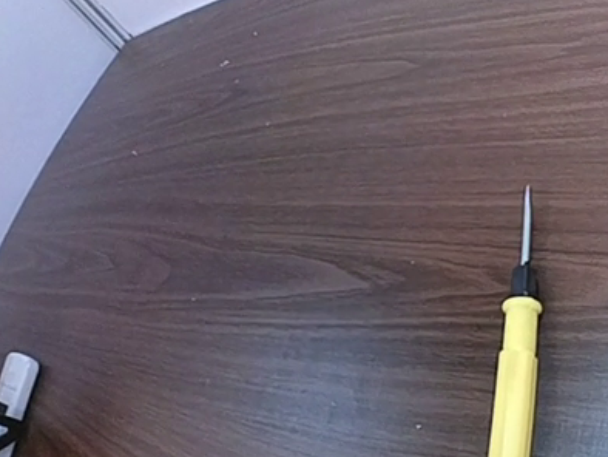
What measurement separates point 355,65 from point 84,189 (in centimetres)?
36.4

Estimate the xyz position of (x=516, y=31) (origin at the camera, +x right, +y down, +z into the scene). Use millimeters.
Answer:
(153, -149, 349)

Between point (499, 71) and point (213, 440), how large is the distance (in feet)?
1.004

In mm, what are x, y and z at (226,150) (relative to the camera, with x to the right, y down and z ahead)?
(-69, -69, 459)

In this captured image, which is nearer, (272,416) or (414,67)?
(272,416)

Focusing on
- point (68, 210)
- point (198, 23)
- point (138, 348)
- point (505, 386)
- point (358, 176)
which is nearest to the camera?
point (505, 386)

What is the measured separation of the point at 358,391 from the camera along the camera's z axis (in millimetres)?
264

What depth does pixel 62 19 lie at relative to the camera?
0.827m

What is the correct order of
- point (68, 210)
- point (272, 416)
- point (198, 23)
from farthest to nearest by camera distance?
point (198, 23) > point (68, 210) > point (272, 416)

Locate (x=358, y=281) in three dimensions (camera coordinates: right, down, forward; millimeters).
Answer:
(32, 31, 303)

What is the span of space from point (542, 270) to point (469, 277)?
1.54 inches

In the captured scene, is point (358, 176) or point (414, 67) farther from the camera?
point (414, 67)

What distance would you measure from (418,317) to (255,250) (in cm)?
13.9

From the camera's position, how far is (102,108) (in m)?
0.722

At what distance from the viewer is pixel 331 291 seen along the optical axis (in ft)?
1.016

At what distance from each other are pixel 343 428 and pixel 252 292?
4.74 inches

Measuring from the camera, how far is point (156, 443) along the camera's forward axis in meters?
0.321

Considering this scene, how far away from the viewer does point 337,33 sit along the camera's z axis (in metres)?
0.477

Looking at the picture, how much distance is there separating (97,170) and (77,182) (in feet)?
0.134

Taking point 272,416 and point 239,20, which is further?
point 239,20

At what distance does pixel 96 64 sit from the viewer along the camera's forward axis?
2.898 feet

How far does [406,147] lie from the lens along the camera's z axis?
1.119 ft

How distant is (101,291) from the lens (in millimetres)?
455
